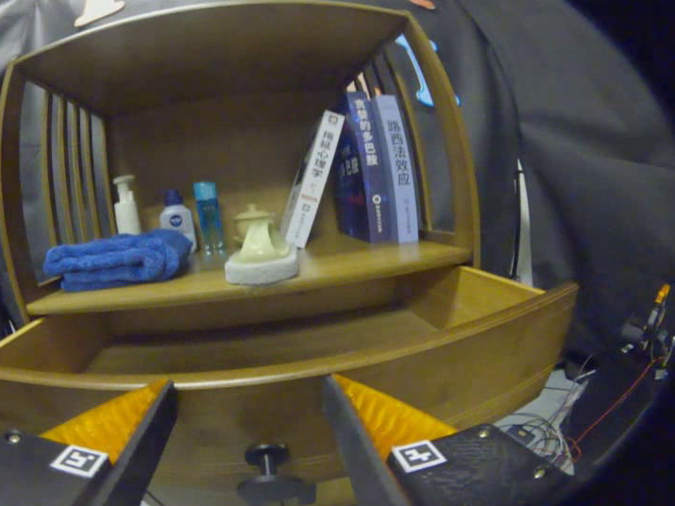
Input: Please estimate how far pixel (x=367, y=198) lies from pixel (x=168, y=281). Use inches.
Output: It's about 12.0 in.
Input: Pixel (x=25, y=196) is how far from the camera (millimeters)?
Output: 462 mm from the camera.
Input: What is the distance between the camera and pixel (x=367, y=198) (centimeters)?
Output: Roughly 45.4 cm from the viewpoint.
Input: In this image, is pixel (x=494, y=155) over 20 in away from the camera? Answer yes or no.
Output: Yes.
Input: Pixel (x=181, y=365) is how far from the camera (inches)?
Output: Somewhere near 12.5 in.
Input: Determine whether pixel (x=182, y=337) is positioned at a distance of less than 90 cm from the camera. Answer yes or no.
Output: Yes.
